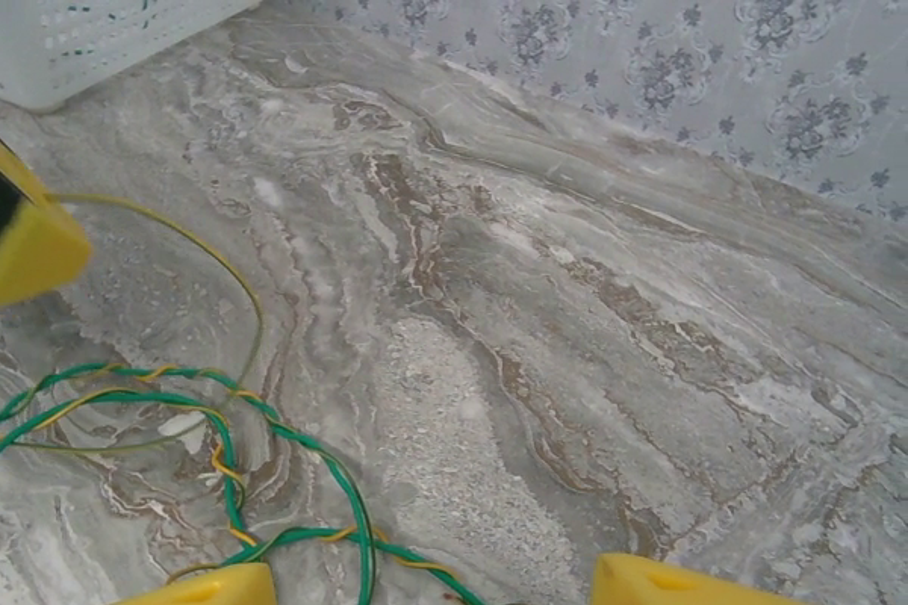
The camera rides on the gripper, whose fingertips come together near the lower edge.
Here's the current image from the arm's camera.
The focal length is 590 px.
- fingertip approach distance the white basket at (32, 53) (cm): 33.8
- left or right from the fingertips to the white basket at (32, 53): left
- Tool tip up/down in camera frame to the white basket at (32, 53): up
